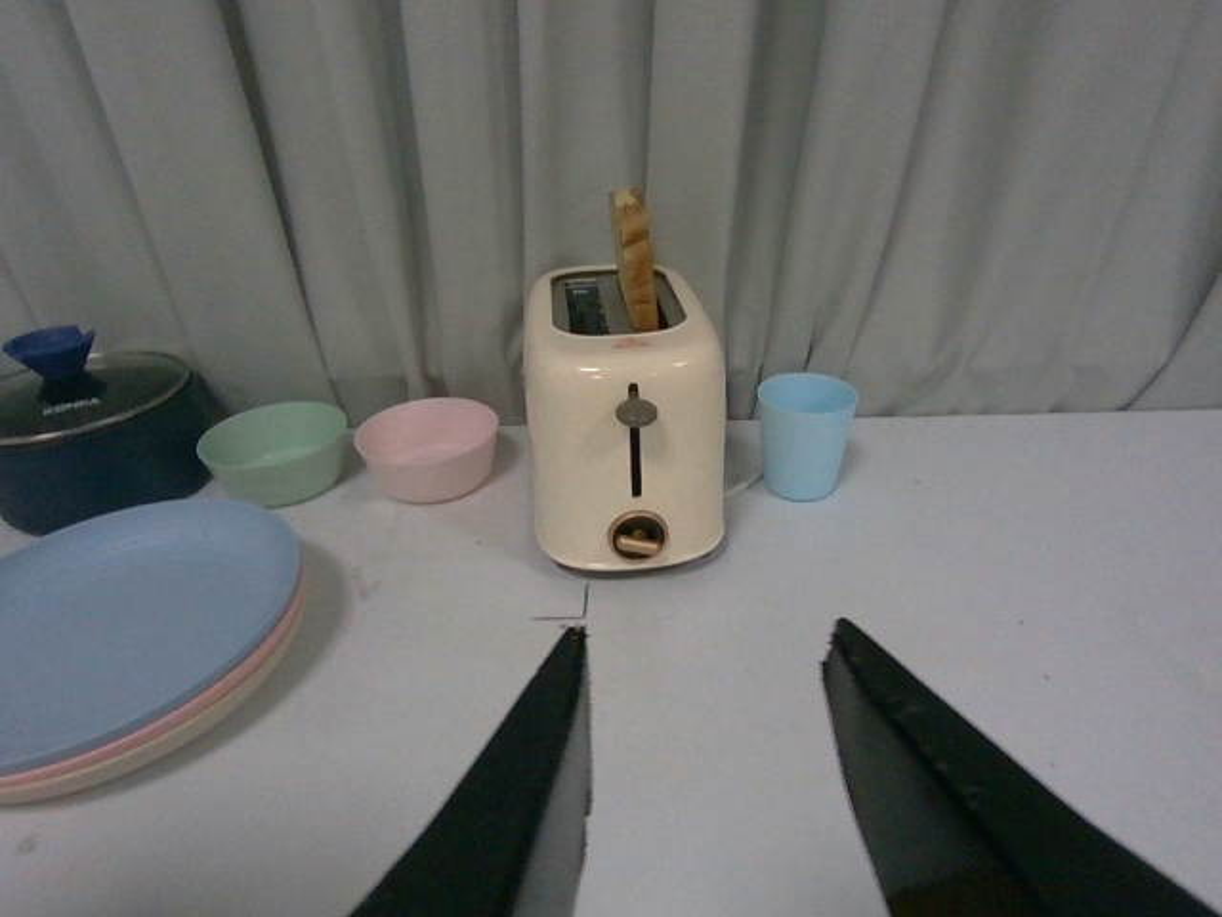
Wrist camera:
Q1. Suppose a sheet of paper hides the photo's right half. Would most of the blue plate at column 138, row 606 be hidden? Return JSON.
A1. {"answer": "no"}

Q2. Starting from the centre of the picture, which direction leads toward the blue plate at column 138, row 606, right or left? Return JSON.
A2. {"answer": "left"}

